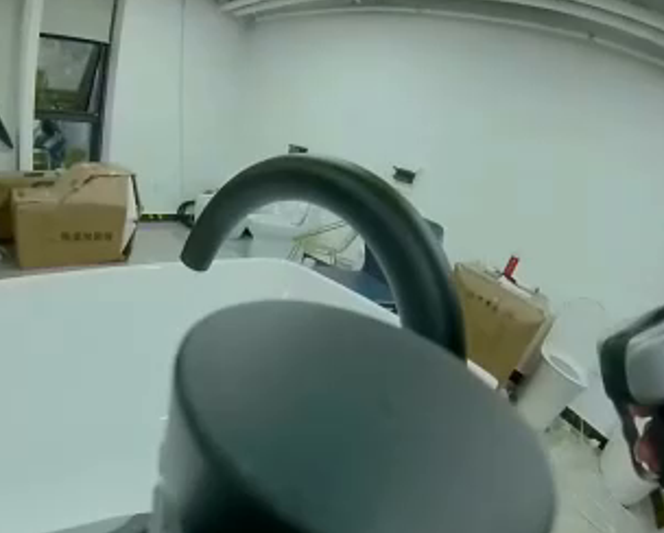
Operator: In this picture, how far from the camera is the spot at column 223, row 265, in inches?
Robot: About 35.3 inches.
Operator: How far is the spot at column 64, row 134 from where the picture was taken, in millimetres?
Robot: About 2476 millimetres.
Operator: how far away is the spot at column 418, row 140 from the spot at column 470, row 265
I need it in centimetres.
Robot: About 117.2 centimetres.
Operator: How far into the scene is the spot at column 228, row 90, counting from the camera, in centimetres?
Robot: About 354.3 centimetres.
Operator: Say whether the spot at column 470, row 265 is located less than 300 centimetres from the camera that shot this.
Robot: Yes.
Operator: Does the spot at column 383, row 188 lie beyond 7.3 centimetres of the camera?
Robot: Yes.
